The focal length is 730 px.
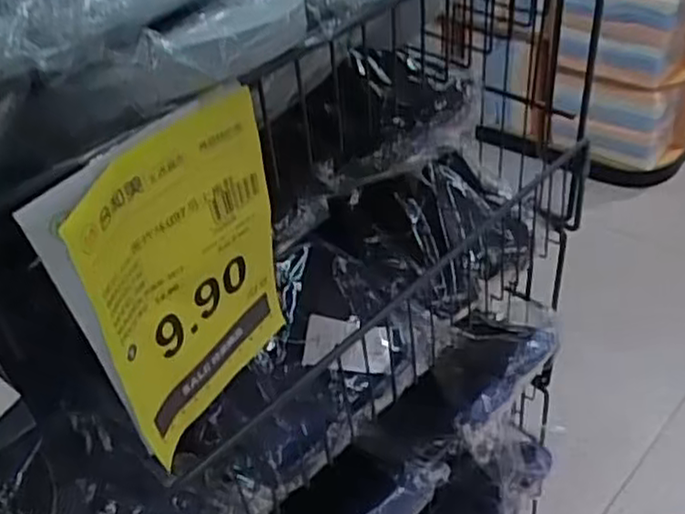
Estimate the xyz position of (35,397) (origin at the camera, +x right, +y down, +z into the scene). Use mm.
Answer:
(-207, 95, 497)

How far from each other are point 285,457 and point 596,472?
1.62m

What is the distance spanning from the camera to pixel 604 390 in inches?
80.12

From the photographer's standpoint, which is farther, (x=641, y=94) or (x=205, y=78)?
(x=641, y=94)

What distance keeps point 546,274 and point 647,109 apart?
5.064ft

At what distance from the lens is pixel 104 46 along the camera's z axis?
13.48 inches

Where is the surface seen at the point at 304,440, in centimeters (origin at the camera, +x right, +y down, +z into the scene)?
(-3.3, 16.2, 64.3)

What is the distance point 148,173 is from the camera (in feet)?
1.24

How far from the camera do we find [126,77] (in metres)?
0.35

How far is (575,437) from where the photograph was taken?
1.98 metres

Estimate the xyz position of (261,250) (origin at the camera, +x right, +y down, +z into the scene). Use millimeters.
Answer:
(-53, -4, 481)

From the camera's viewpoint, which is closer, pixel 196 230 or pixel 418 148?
pixel 196 230

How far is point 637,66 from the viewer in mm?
2163

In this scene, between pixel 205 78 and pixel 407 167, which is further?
pixel 407 167

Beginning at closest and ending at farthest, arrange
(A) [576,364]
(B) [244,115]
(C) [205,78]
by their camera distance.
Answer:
(C) [205,78], (B) [244,115], (A) [576,364]

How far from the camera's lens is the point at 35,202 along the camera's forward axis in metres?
0.33

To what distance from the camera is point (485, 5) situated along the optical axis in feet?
2.16

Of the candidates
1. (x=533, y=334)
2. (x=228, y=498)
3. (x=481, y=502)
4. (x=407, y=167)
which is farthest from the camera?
(x=481, y=502)

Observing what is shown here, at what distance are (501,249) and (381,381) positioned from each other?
8.88 inches

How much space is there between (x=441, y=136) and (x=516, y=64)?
0.12 m

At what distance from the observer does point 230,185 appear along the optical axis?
0.43m

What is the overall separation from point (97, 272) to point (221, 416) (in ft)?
1.01

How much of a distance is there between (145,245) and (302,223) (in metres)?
0.28
